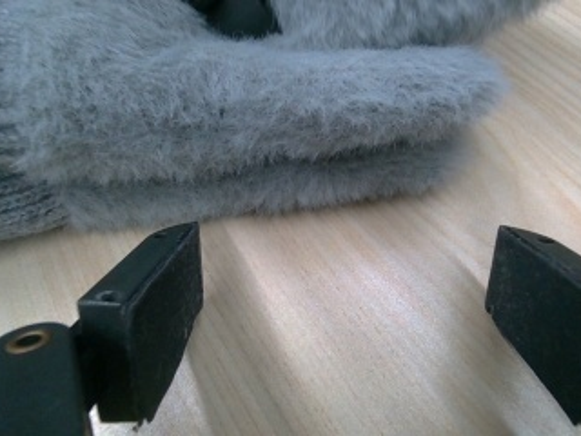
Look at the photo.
greater camera distance (the mittens near [238, 100], the surface at [60, 202]) - the surface at [60, 202]
camera-to-surface at [187, 131] distance - 0.098 m
the surface at [182, 89] range from camera - 0.094 m
